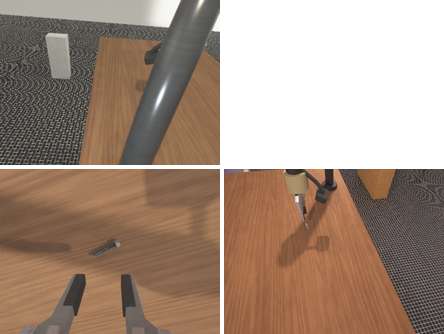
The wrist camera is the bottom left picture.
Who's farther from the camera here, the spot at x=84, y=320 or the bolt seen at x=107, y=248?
the spot at x=84, y=320
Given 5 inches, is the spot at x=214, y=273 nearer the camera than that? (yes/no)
no
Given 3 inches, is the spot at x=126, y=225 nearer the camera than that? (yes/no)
no
